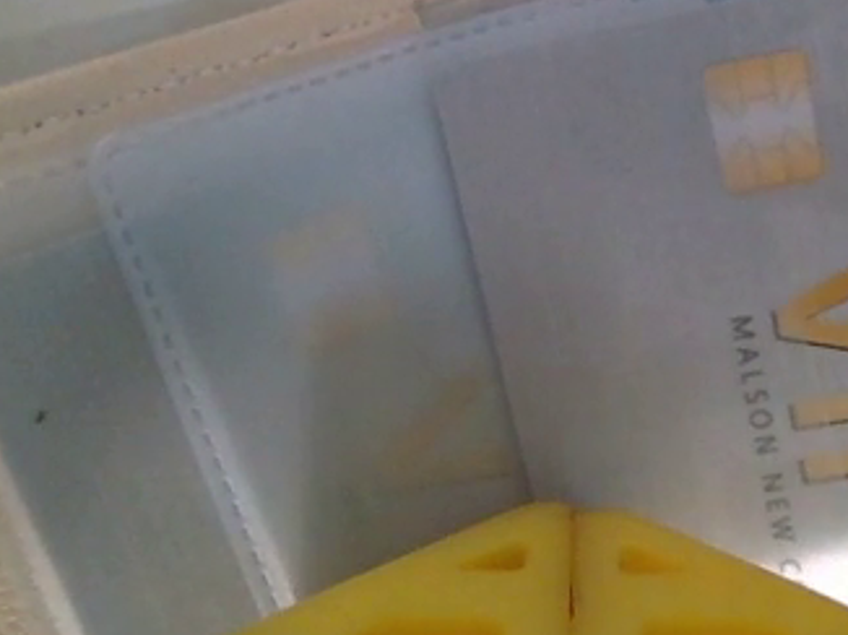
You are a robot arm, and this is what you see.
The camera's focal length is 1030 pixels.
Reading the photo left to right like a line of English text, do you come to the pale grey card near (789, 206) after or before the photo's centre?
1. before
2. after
2.
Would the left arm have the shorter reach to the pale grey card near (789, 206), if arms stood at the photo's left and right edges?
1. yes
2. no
2.
